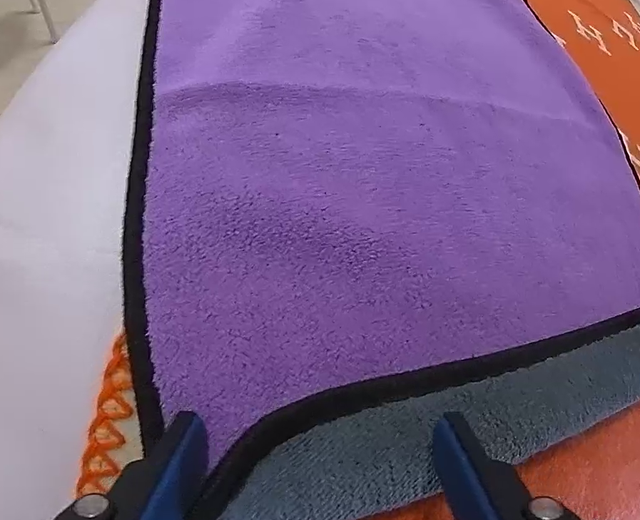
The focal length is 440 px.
Where in the image do you see a purple towel, and how far from the camera (in mm)?
360,168, 166 mm
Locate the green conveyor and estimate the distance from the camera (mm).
Not in frame.
